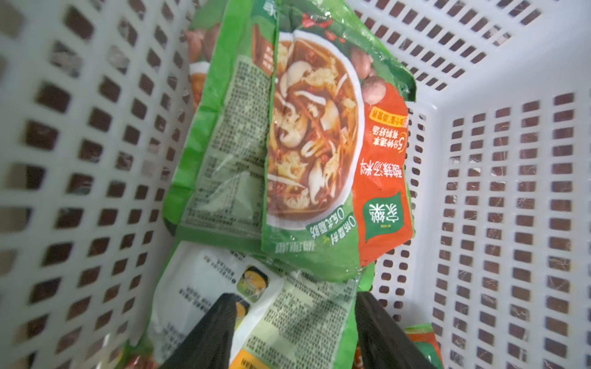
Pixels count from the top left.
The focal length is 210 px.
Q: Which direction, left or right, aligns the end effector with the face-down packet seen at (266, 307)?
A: Left
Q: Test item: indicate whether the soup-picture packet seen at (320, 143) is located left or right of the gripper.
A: Right
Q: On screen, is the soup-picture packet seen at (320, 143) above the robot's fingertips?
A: Yes
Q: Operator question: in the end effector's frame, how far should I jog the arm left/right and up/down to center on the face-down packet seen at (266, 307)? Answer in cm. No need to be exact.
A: Left by 2 centimetres, down by 3 centimetres
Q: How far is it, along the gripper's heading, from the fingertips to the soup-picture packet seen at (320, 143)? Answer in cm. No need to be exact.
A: 6 centimetres
